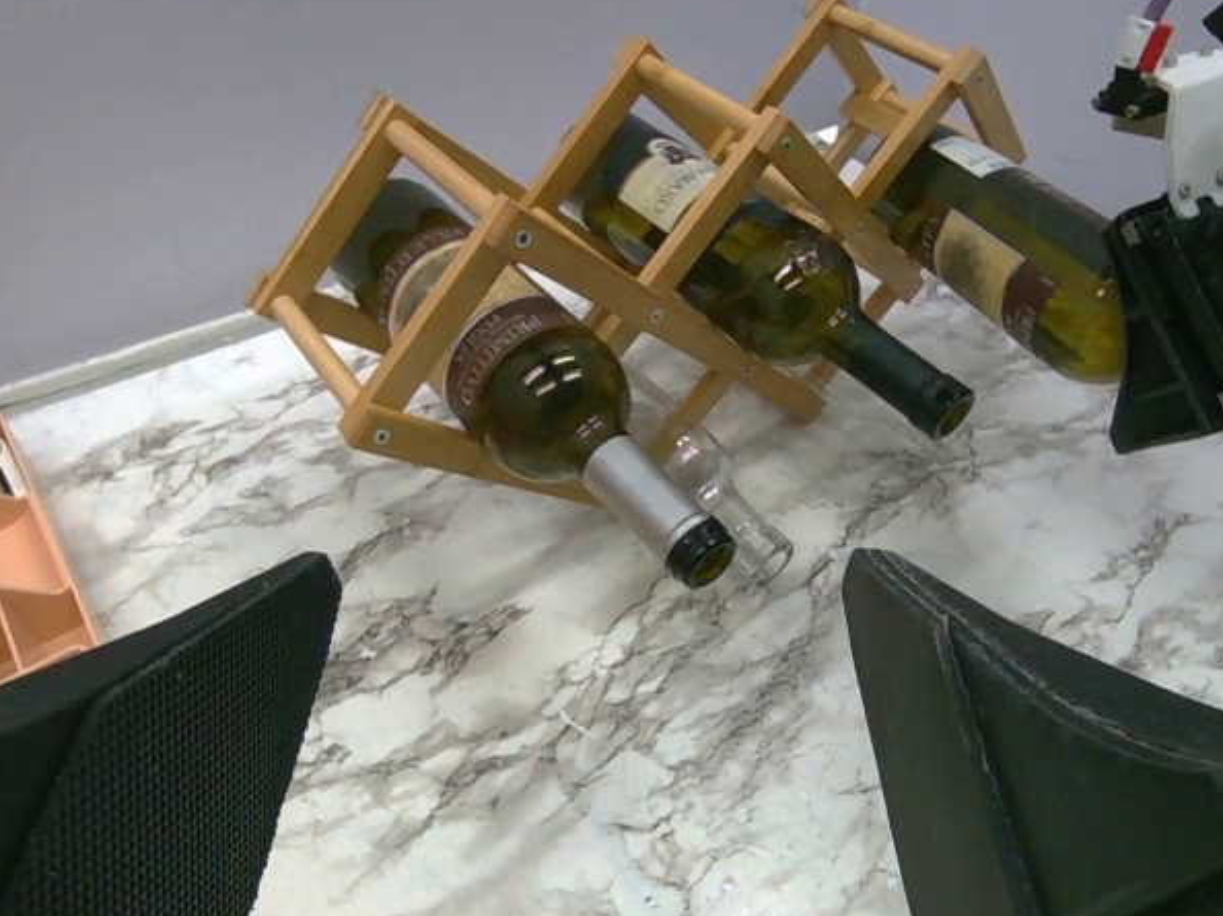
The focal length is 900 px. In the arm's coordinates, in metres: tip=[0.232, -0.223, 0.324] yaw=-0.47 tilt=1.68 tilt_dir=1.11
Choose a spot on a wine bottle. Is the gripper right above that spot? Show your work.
Wine bottle: pixel (1007, 262)
Spot straight below the gripper: below the image
Error right in the image ≈ 0.209 m
Error up in the image ≈ 0.305 m
Image right, in the arm's axes = (cos(yaw), sin(yaw)) = (cos(-0.47), sin(-0.47)) = (0.892, -0.453)
Image up, in the arm's axes = (-sin(yaw), cos(yaw)) = (0.453, 0.892)
Move = error right · image right + error up · image up = 0.209 · (0.892, -0.453) + 0.305 · (0.453, 0.892) = (0.325, 0.177) m
Goal = tip + move = (0.232, -0.223) + (0.325, 0.177) = (0.557, -0.046) m
Distance to move = √(0.325² + 0.177²) = 0.370 m
Lined up (within 0.02 m)? 0.370 ≥ 0.02, so no
